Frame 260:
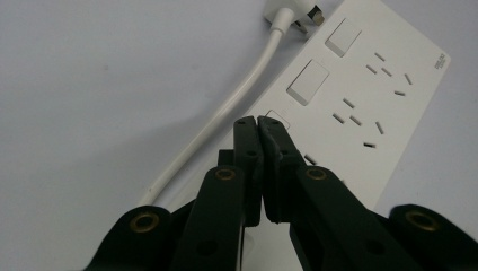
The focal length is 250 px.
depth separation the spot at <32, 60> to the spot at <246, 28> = 34 mm
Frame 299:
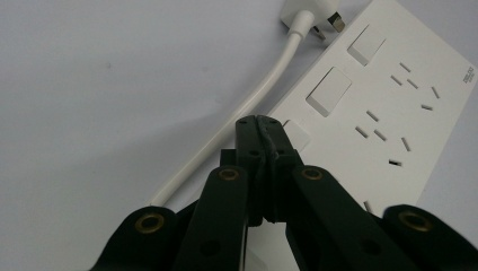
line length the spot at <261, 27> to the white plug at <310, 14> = 34 mm
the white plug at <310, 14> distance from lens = 144 mm
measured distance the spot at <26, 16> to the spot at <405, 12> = 229 mm
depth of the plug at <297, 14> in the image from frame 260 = 157 mm
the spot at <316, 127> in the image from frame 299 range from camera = 121 mm
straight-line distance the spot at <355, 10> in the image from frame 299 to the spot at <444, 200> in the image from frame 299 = 146 mm
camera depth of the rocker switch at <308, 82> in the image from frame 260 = 141 mm
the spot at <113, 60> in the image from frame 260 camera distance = 150 mm
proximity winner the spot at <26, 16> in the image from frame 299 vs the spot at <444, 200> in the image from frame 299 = The spot at <26, 16> in the image from frame 299
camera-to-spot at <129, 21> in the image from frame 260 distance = 158 mm
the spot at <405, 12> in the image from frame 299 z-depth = 161 mm
